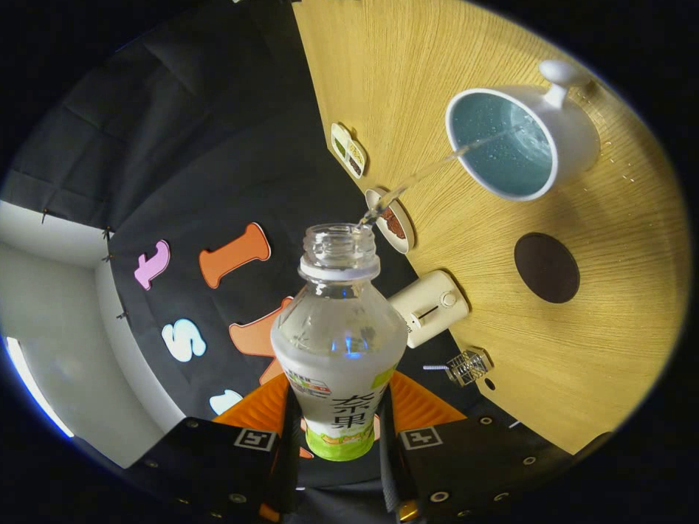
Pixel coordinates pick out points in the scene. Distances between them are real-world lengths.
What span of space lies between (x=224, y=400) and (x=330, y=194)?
1.017 m

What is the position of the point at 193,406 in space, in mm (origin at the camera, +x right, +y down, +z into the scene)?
(-717, 759, 744)

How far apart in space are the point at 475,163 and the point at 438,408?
15.9 centimetres

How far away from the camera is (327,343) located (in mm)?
82

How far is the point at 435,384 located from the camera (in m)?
0.684

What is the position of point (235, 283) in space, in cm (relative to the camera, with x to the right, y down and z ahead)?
(-40.0, 8.5, 78.5)

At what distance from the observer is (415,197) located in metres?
0.423

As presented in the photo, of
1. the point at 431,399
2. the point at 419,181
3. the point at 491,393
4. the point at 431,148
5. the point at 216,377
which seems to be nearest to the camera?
the point at 431,399

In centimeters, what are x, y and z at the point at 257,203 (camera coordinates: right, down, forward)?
(-33.1, -24.9, 81.6)

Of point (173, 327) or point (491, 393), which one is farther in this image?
point (173, 327)

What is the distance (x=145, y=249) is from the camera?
0.841 m

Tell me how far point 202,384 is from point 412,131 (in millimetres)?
1166

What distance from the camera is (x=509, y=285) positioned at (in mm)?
302

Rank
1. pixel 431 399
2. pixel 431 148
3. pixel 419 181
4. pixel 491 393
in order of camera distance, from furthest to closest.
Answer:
pixel 491 393
pixel 419 181
pixel 431 148
pixel 431 399

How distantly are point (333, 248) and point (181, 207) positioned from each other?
1082 millimetres

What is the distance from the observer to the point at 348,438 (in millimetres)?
112

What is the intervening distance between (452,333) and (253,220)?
79.5 cm

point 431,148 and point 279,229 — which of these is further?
point 279,229

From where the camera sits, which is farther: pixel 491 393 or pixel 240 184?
pixel 240 184

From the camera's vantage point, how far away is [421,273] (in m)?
0.613

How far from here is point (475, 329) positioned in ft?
1.608

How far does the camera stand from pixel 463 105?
9.9 cm

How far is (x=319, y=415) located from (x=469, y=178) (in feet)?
1.023
